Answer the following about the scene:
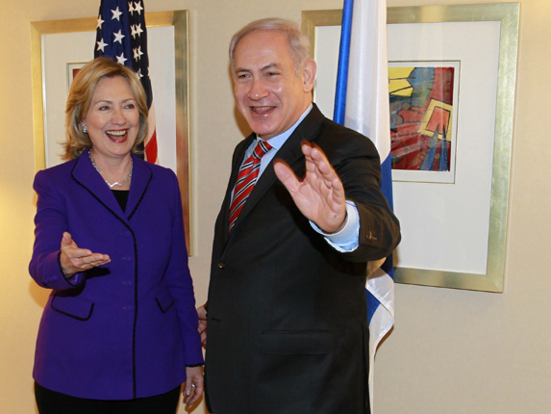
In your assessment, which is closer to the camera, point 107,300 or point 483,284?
point 107,300

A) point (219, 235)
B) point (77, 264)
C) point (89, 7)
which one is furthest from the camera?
point (89, 7)

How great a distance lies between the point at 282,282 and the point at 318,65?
3.92ft

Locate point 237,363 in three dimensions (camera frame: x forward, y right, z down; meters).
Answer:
(1.58, -0.12, 0.48)

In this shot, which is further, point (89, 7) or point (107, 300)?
point (89, 7)

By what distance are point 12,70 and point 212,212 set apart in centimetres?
140

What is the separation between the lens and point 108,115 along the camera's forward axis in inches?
74.7

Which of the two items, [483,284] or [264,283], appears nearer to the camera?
[264,283]

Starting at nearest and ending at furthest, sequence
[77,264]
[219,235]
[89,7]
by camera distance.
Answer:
[77,264] → [219,235] → [89,7]

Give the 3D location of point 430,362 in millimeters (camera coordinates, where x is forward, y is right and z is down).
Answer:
(2285, 693, 696)

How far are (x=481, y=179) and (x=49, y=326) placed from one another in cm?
177

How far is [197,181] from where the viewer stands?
2592mm

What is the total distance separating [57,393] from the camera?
1.79 meters

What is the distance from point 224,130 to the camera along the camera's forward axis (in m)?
2.53

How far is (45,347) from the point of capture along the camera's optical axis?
5.96 ft

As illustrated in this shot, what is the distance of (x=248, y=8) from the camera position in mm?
2414

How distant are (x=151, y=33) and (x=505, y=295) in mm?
2042

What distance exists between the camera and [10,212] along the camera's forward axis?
2941mm

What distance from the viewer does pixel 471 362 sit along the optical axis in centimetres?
222

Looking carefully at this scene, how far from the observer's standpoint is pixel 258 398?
5.03 ft

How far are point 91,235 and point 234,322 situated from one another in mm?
613

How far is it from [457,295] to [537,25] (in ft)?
3.74

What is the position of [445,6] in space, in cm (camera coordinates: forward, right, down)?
(207, 69, -81)
